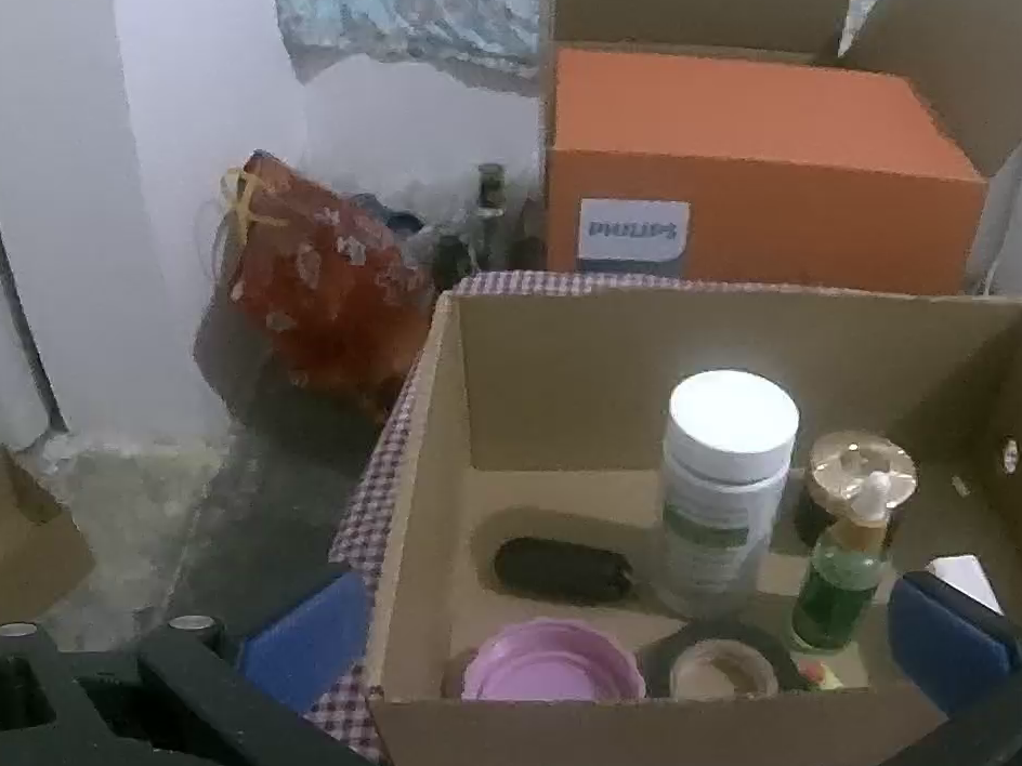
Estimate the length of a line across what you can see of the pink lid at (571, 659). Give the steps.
True span ≈ 6.3 cm
Edges: (473, 659), (632, 659)
Span in the image = 632 − 473 = 159 px
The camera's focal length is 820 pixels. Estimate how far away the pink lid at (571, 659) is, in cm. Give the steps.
Distance from the camera = focal length × true span / span in the image = 820 × 6.3 / 159 = 32.5 cm
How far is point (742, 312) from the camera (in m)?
0.39
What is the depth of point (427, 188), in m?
1.44
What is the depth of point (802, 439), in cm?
43.4
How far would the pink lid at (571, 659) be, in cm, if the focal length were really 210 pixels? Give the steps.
Distance from the camera = focal length × true span / span in the image = 210 × 6.3 / 159 = 8.3 cm
